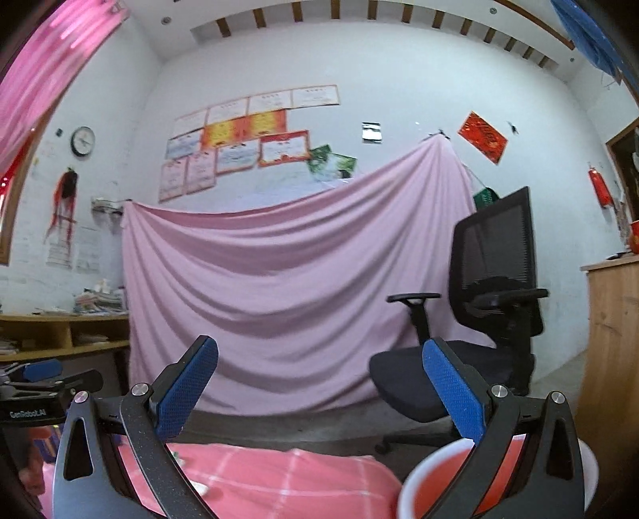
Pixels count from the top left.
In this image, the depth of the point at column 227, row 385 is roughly 95.8 cm.
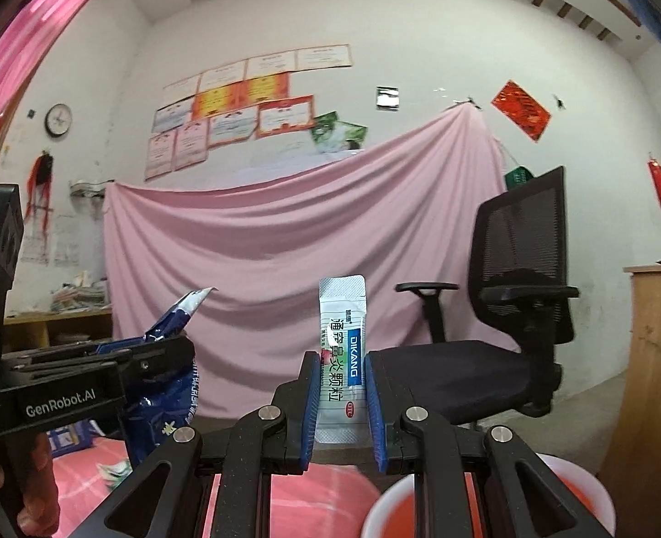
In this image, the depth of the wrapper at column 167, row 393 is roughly 12.3 cm.
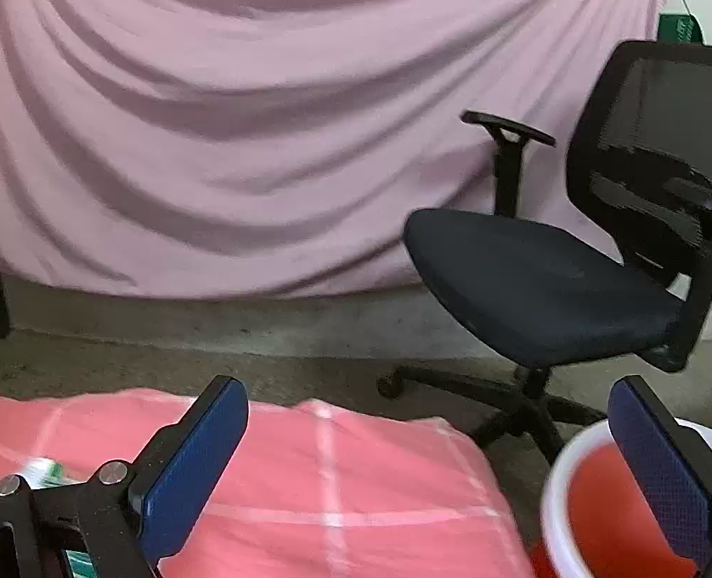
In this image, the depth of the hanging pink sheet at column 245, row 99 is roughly 81.0 cm.
